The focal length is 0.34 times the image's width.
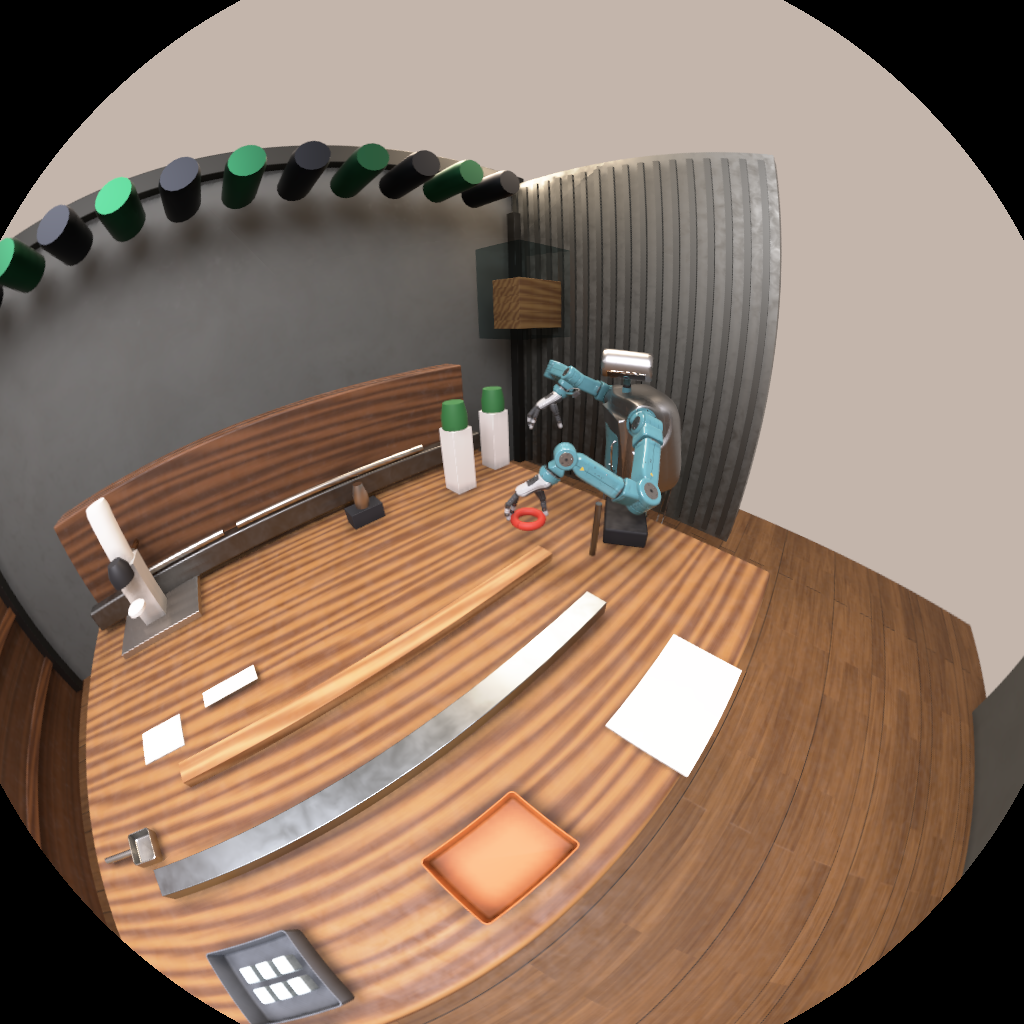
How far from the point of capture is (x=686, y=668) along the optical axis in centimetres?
66.3

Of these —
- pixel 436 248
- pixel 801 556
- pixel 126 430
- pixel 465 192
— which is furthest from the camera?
pixel 801 556

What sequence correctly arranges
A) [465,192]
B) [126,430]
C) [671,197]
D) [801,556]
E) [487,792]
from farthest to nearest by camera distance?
[801,556]
[465,192]
[671,197]
[126,430]
[487,792]

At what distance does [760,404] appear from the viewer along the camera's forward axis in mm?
1390

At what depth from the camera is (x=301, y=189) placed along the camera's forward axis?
31.91 inches

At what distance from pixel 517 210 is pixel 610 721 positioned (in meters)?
2.78

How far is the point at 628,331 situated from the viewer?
1.73m

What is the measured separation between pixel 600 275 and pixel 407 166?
1225 millimetres

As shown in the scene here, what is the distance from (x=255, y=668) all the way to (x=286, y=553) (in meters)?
0.50

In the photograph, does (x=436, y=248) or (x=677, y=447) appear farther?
(x=436, y=248)

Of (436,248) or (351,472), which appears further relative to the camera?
(436,248)

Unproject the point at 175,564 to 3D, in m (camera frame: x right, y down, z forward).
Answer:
(-1.193, 0.186, 0.819)

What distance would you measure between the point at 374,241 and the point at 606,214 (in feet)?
4.31

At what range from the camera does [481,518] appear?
1.23m

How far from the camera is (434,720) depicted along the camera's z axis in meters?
0.56

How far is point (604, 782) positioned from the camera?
0.48 meters

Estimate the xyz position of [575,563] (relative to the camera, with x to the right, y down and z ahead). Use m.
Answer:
(0.186, 0.151, 1.006)

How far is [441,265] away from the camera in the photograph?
1.72 metres

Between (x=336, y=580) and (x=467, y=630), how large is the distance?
45.5cm

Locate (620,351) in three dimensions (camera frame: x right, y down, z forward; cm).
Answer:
(41.8, -61.9, 120.6)

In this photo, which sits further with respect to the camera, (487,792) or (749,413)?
(749,413)

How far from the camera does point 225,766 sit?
0.41 meters

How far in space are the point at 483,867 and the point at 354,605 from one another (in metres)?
0.72
